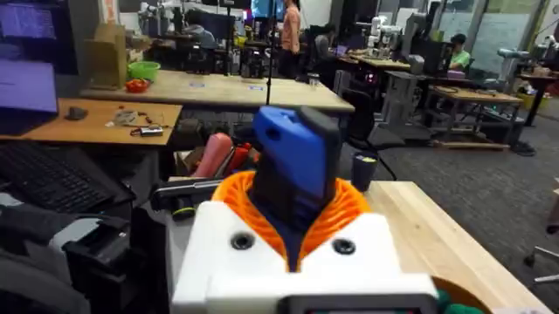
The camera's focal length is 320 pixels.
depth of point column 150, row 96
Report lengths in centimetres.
245.5 centimetres
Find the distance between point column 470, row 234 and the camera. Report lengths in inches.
104.6 inches
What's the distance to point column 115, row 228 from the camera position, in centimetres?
41.9 centimetres
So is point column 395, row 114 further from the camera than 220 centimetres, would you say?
Yes
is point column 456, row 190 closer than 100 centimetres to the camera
No
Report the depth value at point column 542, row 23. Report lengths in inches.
199.1 inches
